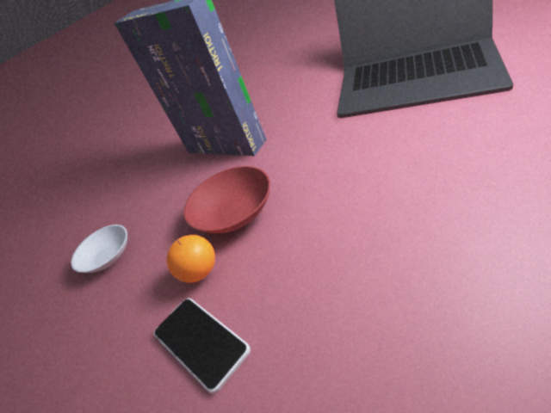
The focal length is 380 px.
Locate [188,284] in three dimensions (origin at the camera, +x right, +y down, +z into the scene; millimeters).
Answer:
(-136, 121, 584)

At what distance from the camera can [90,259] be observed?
2.295 ft

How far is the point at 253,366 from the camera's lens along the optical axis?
45.3cm

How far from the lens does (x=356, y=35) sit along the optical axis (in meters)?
0.883

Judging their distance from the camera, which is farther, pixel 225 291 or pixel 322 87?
pixel 322 87

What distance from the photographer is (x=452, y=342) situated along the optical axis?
15.79 inches

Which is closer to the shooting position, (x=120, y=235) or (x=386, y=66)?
(x=120, y=235)

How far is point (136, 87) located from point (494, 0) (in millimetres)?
1154

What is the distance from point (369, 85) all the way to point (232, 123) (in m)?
0.320

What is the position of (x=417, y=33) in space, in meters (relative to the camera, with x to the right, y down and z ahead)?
(0.319, -0.391, 0.846)

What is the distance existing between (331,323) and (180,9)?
0.534m

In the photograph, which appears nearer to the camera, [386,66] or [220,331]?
[220,331]

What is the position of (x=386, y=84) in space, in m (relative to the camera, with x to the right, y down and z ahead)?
(0.239, -0.261, 0.805)

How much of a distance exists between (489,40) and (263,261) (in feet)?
2.251

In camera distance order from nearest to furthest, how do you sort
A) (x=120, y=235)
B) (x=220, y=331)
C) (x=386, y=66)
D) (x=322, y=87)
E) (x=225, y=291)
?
(x=220, y=331) → (x=225, y=291) → (x=120, y=235) → (x=386, y=66) → (x=322, y=87)

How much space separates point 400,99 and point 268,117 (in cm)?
30.4

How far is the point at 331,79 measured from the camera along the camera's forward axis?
3.052ft

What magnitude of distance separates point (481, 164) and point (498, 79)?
231 millimetres

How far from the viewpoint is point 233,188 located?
0.708m

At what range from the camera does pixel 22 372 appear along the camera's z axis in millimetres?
561

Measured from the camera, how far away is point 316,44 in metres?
1.129

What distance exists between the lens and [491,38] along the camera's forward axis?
0.807 metres

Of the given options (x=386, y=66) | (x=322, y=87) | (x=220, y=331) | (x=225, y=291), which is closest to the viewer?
(x=220, y=331)
